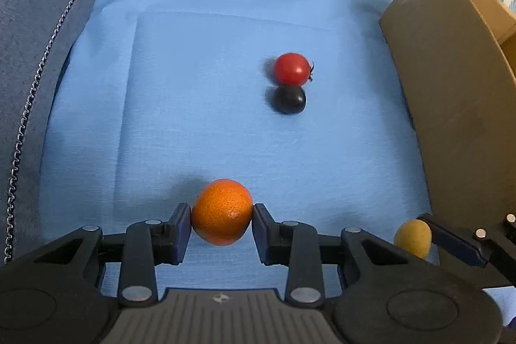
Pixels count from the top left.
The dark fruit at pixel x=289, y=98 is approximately 3 centimetres in width.
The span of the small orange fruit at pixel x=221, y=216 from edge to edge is 3 centimetres.
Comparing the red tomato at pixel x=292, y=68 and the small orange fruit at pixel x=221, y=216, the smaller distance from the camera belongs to the small orange fruit.
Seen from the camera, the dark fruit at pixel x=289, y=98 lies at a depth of 23 centimetres.
